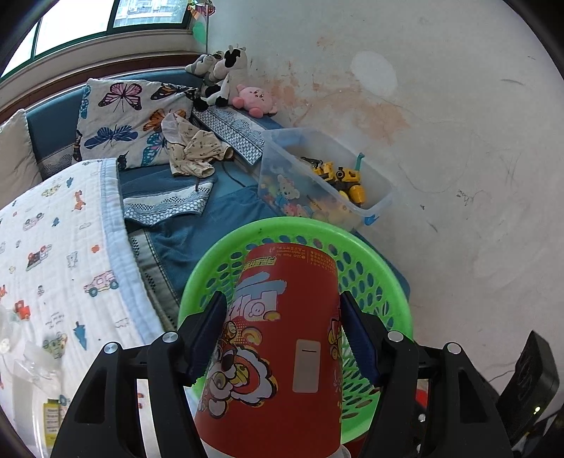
camera depth of the surface at column 335, row 95 - 70 cm.
depth of the surface at column 100, row 262 - 20 cm.
the surface at column 228, row 356 observed depth - 8 cm.
estimated depth of the surface at column 244, row 385 - 7 cm.
range the surface at column 228, row 356 to the surface at column 171, row 226 - 63 cm.
the surface at column 171, row 226 camera distance - 62 cm.
the surface at column 221, row 321 camera depth - 10 cm.
the surface at column 371, row 363 distance from viewpoint - 6 cm.
